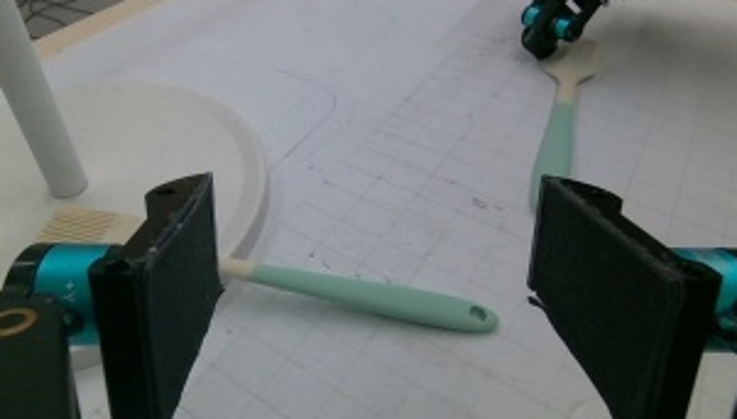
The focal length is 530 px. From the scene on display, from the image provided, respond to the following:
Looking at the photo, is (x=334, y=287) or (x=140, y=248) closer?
(x=140, y=248)

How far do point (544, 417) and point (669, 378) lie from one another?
0.491 ft

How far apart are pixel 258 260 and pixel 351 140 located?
106mm

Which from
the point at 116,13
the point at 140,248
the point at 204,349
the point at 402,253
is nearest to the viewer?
the point at 140,248

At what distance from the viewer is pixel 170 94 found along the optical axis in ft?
1.10

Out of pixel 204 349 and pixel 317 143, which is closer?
pixel 204 349

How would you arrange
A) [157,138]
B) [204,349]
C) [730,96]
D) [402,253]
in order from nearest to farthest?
[204,349]
[402,253]
[157,138]
[730,96]

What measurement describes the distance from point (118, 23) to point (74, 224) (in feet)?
0.92

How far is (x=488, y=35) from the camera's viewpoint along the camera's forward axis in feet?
1.42

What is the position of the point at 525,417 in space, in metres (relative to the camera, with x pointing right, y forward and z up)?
(0.058, 0.208, -0.078)

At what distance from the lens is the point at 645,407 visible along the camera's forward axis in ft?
0.25

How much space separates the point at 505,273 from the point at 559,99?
0.16 metres

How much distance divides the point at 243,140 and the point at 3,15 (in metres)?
0.14

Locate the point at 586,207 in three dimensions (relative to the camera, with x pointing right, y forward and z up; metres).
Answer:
(0.035, 0.090, 0.001)

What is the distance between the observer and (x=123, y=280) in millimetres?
65

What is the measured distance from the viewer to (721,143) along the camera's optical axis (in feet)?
1.11

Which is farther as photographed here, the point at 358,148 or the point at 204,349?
the point at 358,148

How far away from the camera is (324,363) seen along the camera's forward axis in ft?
0.72

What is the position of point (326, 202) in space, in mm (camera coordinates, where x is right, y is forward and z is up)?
(-23, 285, 4)

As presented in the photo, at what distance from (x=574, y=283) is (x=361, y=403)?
0.14 meters

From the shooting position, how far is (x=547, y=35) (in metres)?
0.39

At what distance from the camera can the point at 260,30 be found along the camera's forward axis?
42.5 centimetres

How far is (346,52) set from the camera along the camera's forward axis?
1.329ft
